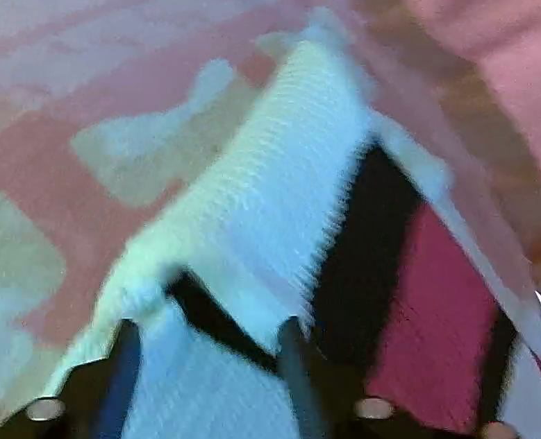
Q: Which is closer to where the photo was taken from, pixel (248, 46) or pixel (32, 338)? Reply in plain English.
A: When pixel (248, 46) and pixel (32, 338) are compared by distance to the camera, the closer is pixel (32, 338).
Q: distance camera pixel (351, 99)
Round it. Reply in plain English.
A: The image puts pixel (351, 99) at a depth of 25cm.
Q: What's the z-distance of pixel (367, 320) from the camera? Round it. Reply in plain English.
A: Along the camera's viewing axis, pixel (367, 320) is 20cm out.
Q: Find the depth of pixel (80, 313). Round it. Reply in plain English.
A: The depth of pixel (80, 313) is 14cm.
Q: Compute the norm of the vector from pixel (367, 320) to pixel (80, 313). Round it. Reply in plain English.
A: As the crow flies, pixel (367, 320) to pixel (80, 313) is 13cm.
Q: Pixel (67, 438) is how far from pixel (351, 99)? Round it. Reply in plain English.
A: The straight-line distance between pixel (351, 99) and pixel (67, 438) is 24cm.
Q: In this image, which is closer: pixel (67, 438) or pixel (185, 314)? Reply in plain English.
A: Of pixel (67, 438) and pixel (185, 314), the camera is closer to pixel (67, 438).
